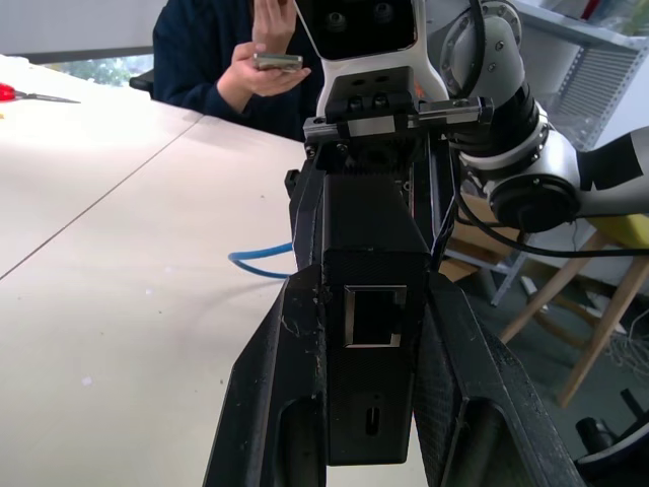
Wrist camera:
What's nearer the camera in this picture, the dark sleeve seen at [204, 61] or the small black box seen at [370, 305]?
Going with the small black box.
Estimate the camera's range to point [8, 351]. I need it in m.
Maybe 0.249 m.
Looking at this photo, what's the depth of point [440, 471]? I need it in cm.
Close to 6.8 cm.
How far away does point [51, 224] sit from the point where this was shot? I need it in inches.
Roughly 14.3 in from the viewpoint.
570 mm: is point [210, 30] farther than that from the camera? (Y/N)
Y
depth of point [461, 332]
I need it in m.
Somewhere near 0.071 m.
